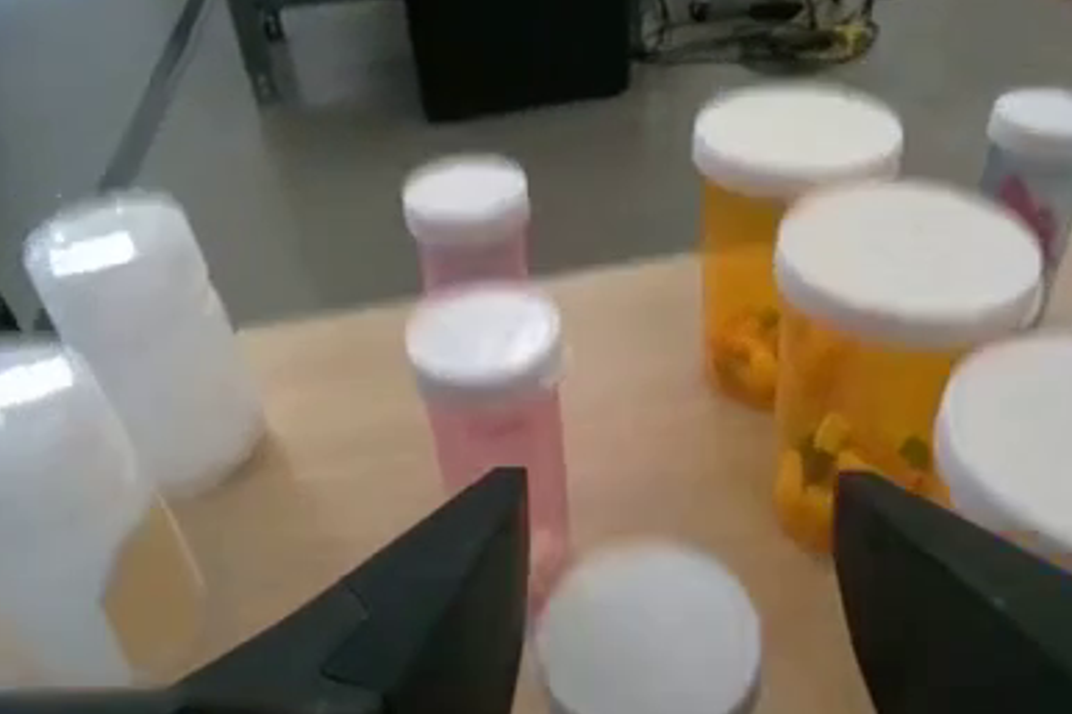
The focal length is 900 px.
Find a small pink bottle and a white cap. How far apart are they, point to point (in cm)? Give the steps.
Small pink bottle: pixel (487, 329), depth ≈ 15.5 cm
White cap: pixel (906, 259), depth ≈ 15.5 cm
Offset across the image ≈ 7.3 cm
Depth offset = 15.5 - 15.5 = 0.0 cm
Straight-line distance = sqrt(offset across the image^2 + depth offset^2) = sqrt(7.3^2 + 0.0^2) = 7.3 cm
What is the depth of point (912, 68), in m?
2.730
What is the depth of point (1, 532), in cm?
14.3
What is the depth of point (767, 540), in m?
0.196
